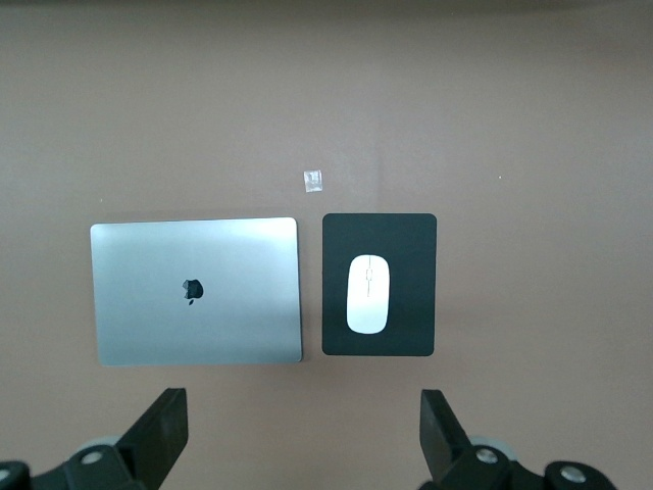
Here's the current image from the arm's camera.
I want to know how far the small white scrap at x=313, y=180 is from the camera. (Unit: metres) Maybe 0.567 metres.
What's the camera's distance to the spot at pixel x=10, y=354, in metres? I'd say 0.604 metres.
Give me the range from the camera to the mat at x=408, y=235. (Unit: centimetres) It's roughly 56.8 centimetres from the lens.
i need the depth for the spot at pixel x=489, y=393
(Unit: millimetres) Roughly 580 millimetres from the viewpoint.
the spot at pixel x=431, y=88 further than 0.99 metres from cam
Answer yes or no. no
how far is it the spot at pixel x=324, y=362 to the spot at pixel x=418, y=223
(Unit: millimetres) Roughly 246 millimetres in a straight line.
